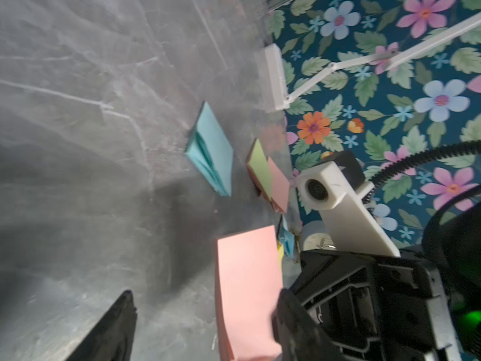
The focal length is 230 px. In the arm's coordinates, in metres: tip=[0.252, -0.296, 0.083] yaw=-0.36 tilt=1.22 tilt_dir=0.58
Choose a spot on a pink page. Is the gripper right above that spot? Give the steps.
Pink page: pixel (247, 279)
Going straight down, the gripper lands at: (106, 293)
Offset right in the picture ≈ 0.050 m
Offset up in the picture ≈ 0.005 m
Picture right, in the arm's axes = (cos(yaw), sin(yaw)) = (cos(-0.36), sin(-0.36)) = (0.936, -0.352)
Picture up, in the arm's axes = (-sin(yaw), cos(yaw)) = (0.352, 0.936)
Move = offset right · picture right + offset up · picture up = 0.050 · (0.936, -0.352) + 0.005 · (0.352, 0.936) = (0.049, -0.013) m
Target = tip + move = (0.252, -0.296) + (0.049, -0.013) = (0.301, -0.309) m
Length of the move = √(0.049² + (-0.013)²) = 0.051 m
Lined up (within 0.02 m)? 0.051 ≥ 0.02, so no
